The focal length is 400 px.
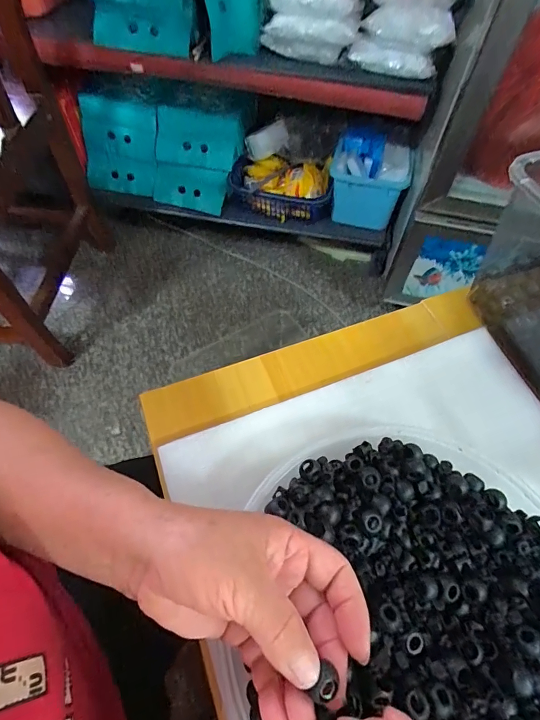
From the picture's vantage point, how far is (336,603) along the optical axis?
0.201m

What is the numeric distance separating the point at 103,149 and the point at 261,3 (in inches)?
23.00

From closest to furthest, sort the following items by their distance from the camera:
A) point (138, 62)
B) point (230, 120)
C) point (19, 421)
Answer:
point (19, 421) < point (138, 62) < point (230, 120)

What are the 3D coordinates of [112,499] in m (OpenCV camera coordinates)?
(-0.086, 0.076, 0.218)

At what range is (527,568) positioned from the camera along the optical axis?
0.254 metres

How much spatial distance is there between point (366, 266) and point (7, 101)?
104.1 cm

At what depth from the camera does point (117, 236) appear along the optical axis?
4.507 feet

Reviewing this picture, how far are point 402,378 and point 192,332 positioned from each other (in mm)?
793

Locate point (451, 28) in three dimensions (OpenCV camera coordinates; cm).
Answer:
(43.0, -78.7, 94.1)

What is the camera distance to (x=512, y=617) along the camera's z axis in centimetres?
24.5

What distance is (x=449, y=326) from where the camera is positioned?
417mm

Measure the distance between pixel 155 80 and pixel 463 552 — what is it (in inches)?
48.25

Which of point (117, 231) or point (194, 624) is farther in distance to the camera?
point (117, 231)

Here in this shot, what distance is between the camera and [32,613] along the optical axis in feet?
0.671

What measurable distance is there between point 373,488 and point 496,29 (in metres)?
0.869

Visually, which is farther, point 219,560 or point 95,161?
point 95,161

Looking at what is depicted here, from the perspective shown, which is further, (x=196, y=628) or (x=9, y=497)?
(x=9, y=497)

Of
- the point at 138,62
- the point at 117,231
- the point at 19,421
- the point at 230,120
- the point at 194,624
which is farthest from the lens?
the point at 117,231

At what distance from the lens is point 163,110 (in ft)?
3.509

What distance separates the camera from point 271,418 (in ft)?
1.108

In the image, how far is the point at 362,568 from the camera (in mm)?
258

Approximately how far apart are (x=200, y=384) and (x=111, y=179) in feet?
3.610

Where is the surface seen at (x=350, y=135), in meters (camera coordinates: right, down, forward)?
(0.246, -0.684, 1.208)
